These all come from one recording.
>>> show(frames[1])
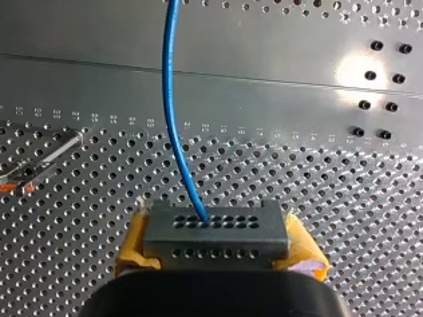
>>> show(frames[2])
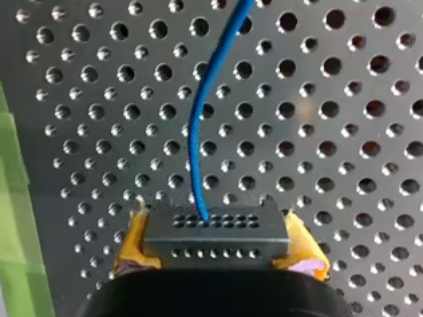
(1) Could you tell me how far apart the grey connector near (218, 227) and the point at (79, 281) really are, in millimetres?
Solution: 195 mm
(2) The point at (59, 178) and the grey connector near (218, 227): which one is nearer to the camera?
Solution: the grey connector near (218, 227)
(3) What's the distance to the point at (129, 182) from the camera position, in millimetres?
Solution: 232 mm
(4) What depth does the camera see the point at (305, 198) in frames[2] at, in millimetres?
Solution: 218 mm
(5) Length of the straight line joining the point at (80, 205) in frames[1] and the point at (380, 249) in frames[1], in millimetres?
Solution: 359 mm
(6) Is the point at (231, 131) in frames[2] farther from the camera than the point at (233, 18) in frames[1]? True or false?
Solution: false
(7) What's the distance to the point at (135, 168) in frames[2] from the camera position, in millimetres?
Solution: 227 mm
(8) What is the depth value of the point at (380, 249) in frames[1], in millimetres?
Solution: 485 mm
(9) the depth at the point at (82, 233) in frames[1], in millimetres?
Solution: 474 mm
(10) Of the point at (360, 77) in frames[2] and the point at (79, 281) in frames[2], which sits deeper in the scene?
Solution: the point at (79, 281) in frames[2]
